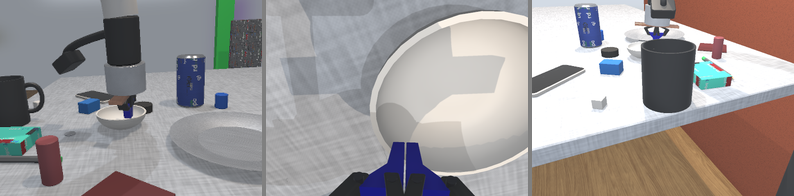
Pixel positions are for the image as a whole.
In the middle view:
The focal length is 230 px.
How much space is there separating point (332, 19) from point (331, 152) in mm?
98

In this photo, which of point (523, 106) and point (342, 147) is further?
point (342, 147)

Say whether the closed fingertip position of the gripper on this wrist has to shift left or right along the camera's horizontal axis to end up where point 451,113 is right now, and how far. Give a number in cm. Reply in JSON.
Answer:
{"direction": "right", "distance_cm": 3.1}

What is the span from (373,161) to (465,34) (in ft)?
0.38

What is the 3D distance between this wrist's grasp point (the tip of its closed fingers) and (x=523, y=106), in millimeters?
74

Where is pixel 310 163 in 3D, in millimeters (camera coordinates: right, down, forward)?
(-66, 50, 177)

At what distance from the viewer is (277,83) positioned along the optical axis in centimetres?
13.7

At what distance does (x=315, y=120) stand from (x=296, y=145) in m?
0.03

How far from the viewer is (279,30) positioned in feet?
0.39

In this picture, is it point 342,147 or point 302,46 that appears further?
point 342,147

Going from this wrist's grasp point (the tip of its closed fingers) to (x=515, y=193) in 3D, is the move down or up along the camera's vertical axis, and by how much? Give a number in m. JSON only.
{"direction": "down", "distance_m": 0.056}

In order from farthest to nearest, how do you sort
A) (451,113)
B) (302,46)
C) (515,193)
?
(515,193), (451,113), (302,46)

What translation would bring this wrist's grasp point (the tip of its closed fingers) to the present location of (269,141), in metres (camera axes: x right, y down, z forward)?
(-0.095, 0.001, 0.035)

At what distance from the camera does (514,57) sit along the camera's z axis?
12.3 centimetres

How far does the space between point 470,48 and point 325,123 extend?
0.337ft

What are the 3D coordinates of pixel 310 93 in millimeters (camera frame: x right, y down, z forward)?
(-53, -2, 142)

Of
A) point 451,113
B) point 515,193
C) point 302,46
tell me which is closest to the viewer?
point 302,46

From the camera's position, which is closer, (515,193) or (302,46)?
(302,46)

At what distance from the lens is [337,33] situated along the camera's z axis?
0.398 feet

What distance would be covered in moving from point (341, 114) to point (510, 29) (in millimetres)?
108

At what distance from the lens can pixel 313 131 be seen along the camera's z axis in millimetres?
158

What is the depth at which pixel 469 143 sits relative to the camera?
150mm

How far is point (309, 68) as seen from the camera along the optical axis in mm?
132

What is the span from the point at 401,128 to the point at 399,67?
4.0 cm

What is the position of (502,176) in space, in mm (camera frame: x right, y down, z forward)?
(88, 66, 192)

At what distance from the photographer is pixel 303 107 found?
5.79 inches

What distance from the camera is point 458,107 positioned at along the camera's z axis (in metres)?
0.15
